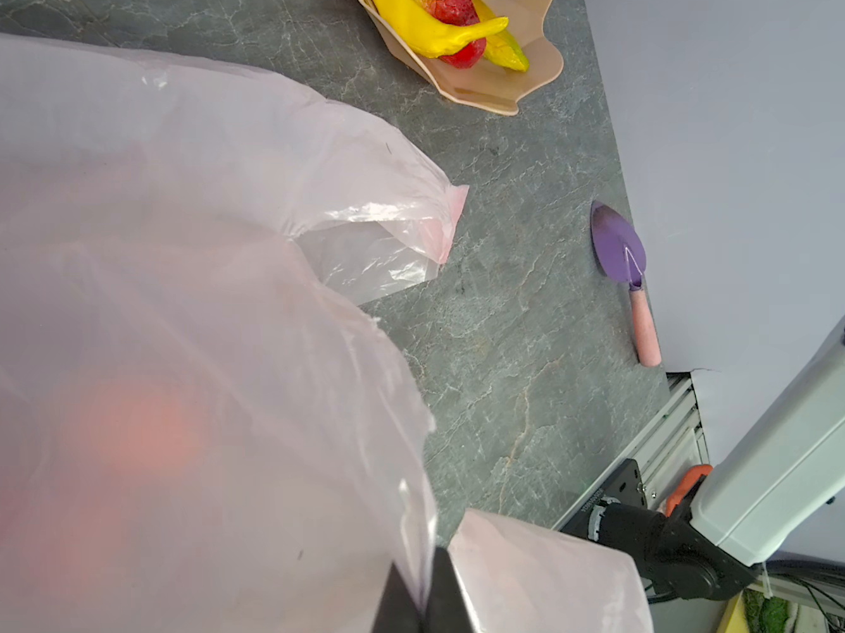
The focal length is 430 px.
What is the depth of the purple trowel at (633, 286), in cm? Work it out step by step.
True size ~ 19.4 cm
Endpoints: (599, 202), (659, 348)
Size in the image = sqrt((659 - 599)**2 + (348 - 202)**2) = 158 px
Distance from the camera = focal length * true size / size in the image = 430 * 19.4 / 158 = 52.8 cm
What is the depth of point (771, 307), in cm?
55.2
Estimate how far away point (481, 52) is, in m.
0.346
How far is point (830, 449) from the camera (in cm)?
26.1
